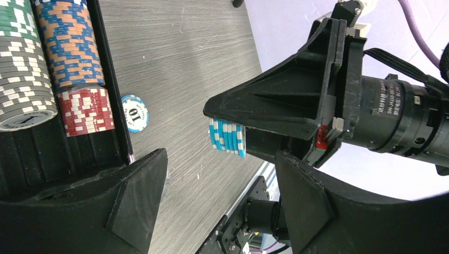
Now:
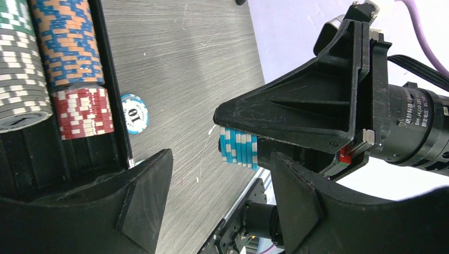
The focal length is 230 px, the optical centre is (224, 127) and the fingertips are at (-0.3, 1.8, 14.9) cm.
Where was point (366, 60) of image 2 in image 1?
[339, 55]
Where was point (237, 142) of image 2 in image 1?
[224, 131]
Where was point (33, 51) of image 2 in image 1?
[39, 56]
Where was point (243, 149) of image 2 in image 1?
[229, 137]
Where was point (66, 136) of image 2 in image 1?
[71, 133]
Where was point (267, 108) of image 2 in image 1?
[249, 100]
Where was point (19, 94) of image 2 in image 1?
[27, 94]
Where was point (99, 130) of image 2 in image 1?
[101, 127]
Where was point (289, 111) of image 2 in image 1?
[269, 103]
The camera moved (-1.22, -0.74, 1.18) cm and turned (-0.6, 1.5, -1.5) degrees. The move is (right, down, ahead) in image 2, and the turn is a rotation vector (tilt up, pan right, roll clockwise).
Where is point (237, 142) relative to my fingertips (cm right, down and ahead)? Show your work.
In image 1: (224, 131)
Lens distortion: small
Corrected for the turn = (224, 131) rotated by (0.6, -1.5, 1.5) degrees = (218, 129)
Disparity in x = 218 - 237 = -19 px
Pixels from centre = 218 - 224 = -6 px
Depth = (focal length · move right - pixels from centre · move ahead) / disparity = (230 · (-1.22) - (-6) · 1.18) / (-19) = (-280.6 - (-7.08)) / (-19) = -273.52 / (-19) = 14.4 cm
Right of the camera = (x - centre x) · depth / focal length = (237 - 224) · 14.4 / 230 = 0.8 cm
Down from the camera = (y - centre y) · depth / focal length = (142 - 127) · 14.4 / 230 = 0.9 cm
From the fingertips = (right, down, depth) - fingertips = (0.8, 0.9, 14.4) - (-0.3, 1.8, 14.9) = (1.1, -0.9, -0.5) cm
Between the fingers? maybe
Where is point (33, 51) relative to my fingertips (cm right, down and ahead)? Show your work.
In image 1: (39, 56)
Lens distortion: small
Corrected for the turn = (39, 56) rotated by (0.6, -1.5, 1.5) degrees = (30, 47)
Disparity in y = 47 - 51 = -4 px, too small to triangulate
Depth ≈ 15.3 cm
Right of the camera ≈ -12.9 cm
Down from the camera ≈ -5.1 cm
From the fingertips = (right, down, depth) - fingertips = (-12.9, -5.1, 15.3) - (-0.3, 1.8, 14.9) = (-12.6, -6.9, 0.4) cm
Between the fingers? no
